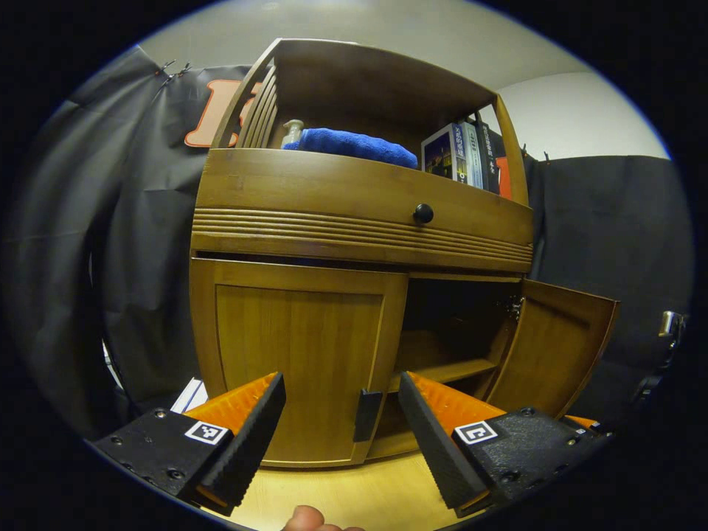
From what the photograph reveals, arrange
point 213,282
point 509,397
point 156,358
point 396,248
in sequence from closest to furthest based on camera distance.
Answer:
point 213,282
point 396,248
point 509,397
point 156,358

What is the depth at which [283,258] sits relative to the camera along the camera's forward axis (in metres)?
0.256

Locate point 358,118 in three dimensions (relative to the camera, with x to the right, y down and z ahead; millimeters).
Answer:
(21, -531, 614)

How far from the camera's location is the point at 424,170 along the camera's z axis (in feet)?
1.959

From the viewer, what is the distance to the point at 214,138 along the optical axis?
0.233 meters

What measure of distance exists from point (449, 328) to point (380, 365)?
34.0 centimetres

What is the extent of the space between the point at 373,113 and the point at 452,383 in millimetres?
912

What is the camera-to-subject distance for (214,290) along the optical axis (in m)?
0.229

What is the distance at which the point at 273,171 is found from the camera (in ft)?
0.794

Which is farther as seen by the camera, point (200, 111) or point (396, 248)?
point (200, 111)

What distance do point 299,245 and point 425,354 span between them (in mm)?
385

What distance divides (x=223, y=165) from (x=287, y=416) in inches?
15.82

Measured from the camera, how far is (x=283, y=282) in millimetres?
252

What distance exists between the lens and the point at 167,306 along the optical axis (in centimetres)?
46.6

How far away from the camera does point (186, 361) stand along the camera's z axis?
51.0 centimetres

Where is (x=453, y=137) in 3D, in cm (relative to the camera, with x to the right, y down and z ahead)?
(23.7, -34.2, 44.4)

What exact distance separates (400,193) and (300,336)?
235 mm

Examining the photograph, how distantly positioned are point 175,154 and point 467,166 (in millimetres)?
762

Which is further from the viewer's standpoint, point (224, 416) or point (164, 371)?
point (164, 371)

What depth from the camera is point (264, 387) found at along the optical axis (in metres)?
0.120

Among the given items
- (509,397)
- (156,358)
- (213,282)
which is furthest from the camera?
(156,358)

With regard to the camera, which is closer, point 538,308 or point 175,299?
point 538,308

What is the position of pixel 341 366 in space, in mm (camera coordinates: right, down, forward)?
(-15, 152, 288)
